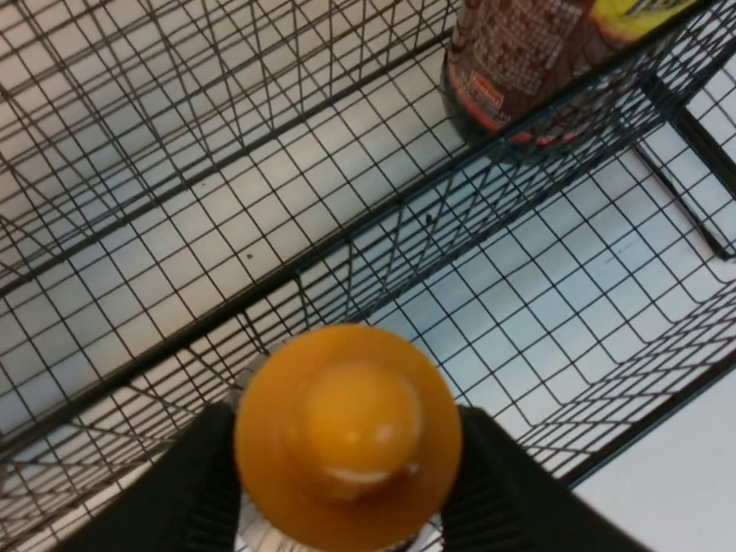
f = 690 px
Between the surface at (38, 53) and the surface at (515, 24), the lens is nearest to the surface at (515, 24).
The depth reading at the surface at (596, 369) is 30.5 centimeters.
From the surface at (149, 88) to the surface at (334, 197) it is 9.6 centimeters.
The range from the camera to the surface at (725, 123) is 33.9 centimeters.
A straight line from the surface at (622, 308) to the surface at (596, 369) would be 3.0 centimeters long.
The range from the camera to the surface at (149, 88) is 30.6 centimeters.
